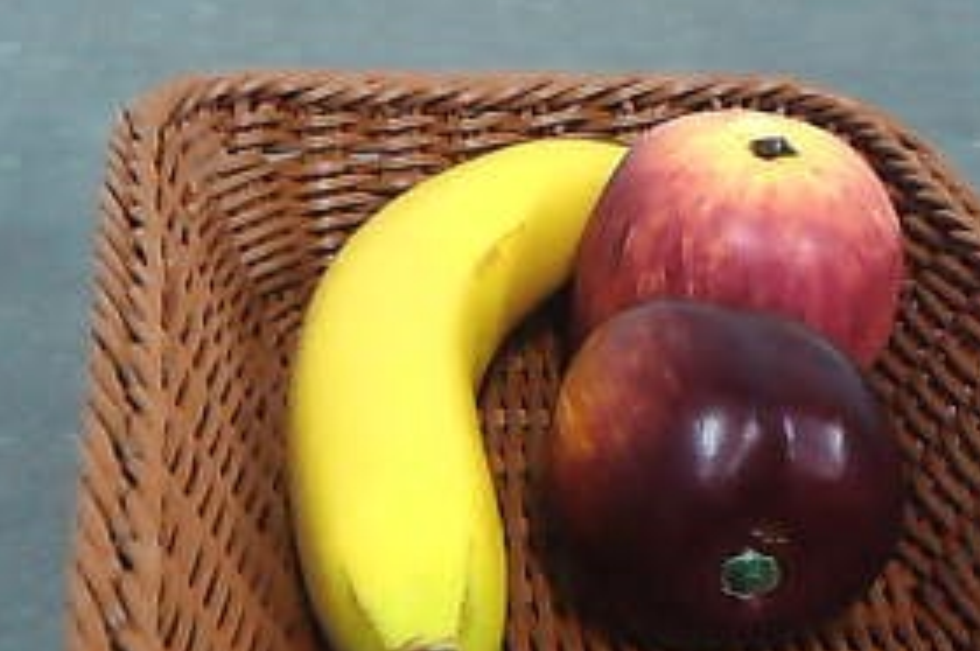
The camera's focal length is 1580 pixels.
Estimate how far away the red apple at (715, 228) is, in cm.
32.9
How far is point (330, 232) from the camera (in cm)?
40.2
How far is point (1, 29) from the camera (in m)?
0.589
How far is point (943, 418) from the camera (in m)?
0.331
